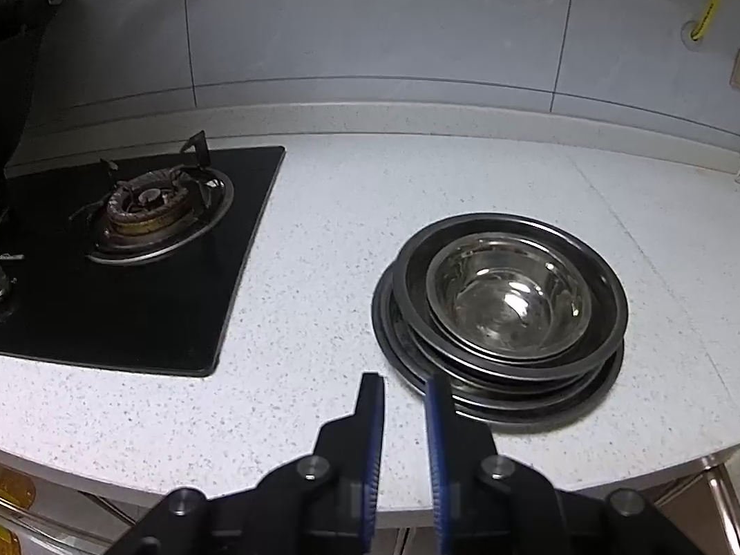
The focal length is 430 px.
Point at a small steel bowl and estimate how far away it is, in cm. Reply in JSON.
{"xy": [505, 296], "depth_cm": 34.8}
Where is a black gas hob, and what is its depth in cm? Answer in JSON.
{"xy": [106, 265], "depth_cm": 35.9}
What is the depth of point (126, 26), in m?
0.474
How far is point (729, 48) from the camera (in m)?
0.541
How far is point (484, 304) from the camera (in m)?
0.343
